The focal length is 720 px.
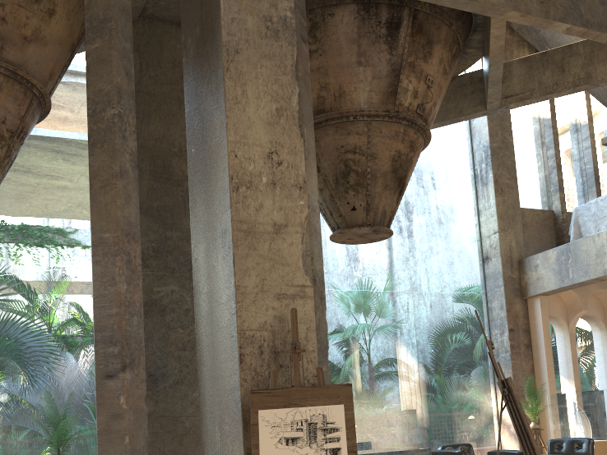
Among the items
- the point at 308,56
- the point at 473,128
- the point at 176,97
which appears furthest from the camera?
the point at 473,128

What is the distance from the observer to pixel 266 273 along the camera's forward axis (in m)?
5.38

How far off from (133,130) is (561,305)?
9.37 meters

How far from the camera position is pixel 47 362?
38261mm

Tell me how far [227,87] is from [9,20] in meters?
2.86

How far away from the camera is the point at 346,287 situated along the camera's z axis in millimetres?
53971

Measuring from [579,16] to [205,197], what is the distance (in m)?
5.43

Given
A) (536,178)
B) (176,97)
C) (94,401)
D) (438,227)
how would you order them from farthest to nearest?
(536,178) → (438,227) → (94,401) → (176,97)

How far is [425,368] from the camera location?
5108 cm

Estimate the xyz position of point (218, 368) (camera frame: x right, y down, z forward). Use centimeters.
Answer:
(-66, 109, 553)

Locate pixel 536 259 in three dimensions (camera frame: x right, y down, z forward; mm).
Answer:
(4123, 569, 12728)

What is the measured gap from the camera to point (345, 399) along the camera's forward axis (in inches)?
187

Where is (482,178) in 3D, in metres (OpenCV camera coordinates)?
(3.35, -0.90, 13.72)

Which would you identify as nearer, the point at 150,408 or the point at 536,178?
the point at 150,408

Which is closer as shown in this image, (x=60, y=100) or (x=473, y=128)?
(x=473, y=128)

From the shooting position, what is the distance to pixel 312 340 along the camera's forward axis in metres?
5.37

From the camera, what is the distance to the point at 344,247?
54019 millimetres

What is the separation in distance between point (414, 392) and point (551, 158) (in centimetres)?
4103

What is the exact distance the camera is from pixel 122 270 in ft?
21.0

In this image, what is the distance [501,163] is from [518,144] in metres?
49.7

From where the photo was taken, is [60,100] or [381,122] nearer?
[381,122]

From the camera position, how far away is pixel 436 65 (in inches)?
361

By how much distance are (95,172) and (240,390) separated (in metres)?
2.73
